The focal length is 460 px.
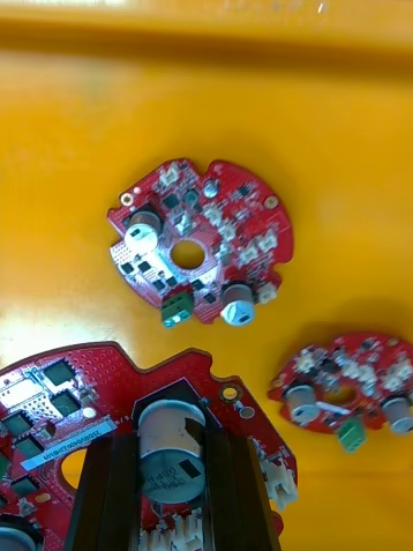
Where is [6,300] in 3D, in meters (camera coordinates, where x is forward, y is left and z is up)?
(0.243, 0.110, -0.014)

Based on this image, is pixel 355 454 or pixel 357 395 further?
pixel 355 454

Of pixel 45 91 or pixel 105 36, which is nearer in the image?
pixel 105 36

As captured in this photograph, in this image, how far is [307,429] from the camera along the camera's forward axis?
30.8 cm

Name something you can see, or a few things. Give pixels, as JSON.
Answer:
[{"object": "round red circuit board", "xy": [47, 396]}]

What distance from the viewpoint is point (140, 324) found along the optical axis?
0.258 m

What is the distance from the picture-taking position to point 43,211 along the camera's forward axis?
22.1 centimetres

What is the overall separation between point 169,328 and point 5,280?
94mm

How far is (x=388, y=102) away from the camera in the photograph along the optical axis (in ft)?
0.705

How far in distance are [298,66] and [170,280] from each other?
0.121 meters

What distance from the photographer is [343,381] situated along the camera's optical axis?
0.279 meters

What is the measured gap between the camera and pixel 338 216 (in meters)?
0.240

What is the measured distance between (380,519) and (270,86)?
10.94 inches

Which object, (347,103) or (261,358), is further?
(261,358)

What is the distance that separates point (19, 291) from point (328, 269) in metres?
0.169

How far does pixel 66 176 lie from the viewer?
0.214 metres

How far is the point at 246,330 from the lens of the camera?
0.881 ft

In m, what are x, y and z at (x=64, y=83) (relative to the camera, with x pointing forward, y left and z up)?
(0.193, 0.064, 0.086)
